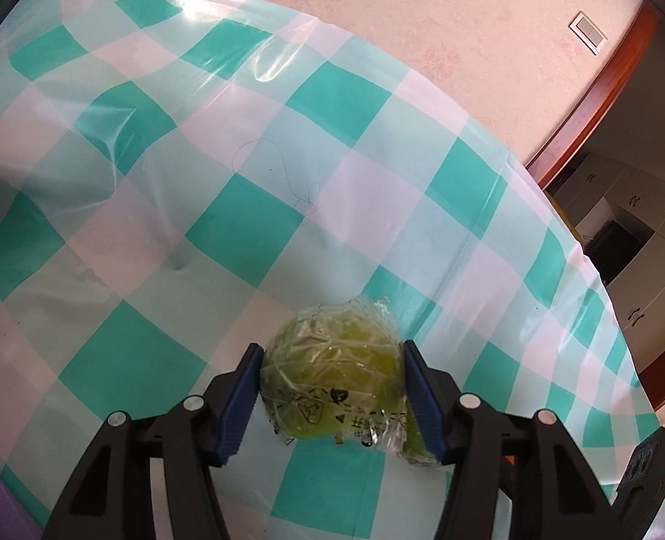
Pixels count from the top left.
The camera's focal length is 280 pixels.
Depth reading at the spot at [418, 98] in inches? Tell me briefly.

Somewhere near 6.8 inches.

Pick the farther one: the spot at [435, 155] or the spot at [500, 453]. Tell me briefly.

I'd go with the spot at [435, 155].

Give me the range from the camera to the spot at [197, 314]. Answer in inches. Tell me briefly.

Its depth is about 5.5 inches.

Between the spot at [314, 374] and the spot at [178, 336], which is nearer the lens? Tell me briefly.

The spot at [314, 374] is closer.

